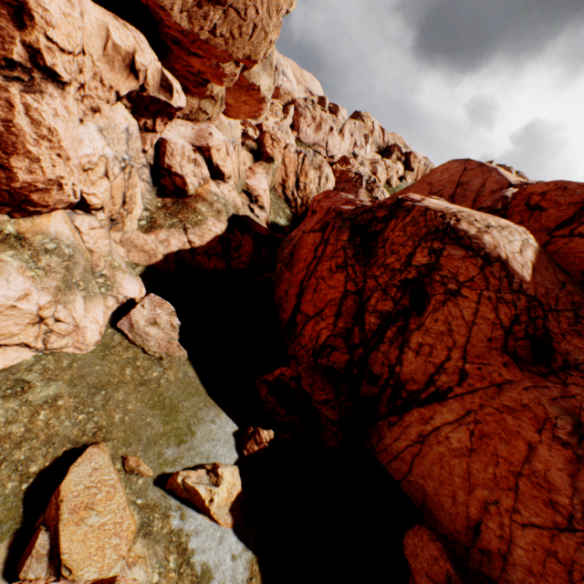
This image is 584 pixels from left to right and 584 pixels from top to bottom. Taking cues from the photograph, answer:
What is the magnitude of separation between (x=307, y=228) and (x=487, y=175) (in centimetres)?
2665

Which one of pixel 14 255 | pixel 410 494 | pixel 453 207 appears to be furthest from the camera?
pixel 453 207

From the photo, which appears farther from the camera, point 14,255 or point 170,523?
point 14,255

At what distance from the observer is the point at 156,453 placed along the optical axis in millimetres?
10133

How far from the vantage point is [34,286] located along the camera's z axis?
1027 cm

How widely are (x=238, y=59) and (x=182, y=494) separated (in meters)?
20.9

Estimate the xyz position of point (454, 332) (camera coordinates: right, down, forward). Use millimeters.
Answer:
(7395, 1844, 13258)

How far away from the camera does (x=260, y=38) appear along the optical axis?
53.3 ft

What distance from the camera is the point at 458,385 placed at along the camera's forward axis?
42.7ft

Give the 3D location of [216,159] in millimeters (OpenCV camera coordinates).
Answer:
(-6135, -10820, 23797)

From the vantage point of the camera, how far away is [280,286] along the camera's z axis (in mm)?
22031

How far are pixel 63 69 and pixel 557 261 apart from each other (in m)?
25.1

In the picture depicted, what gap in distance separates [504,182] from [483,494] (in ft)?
107

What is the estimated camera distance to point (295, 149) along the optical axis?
126 feet

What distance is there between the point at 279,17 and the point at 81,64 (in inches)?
602

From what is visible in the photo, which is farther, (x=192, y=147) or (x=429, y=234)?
(x=192, y=147)

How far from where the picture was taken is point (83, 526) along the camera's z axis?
24.2 ft

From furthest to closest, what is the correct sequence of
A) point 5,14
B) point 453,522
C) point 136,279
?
point 136,279 > point 453,522 > point 5,14

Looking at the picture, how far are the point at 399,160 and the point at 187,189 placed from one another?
62212 mm

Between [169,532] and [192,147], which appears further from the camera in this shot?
[192,147]

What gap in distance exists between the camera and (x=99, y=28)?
10.1 m

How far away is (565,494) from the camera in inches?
400

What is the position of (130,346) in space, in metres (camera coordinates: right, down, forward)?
(-7.23, 2.44, 13.11)
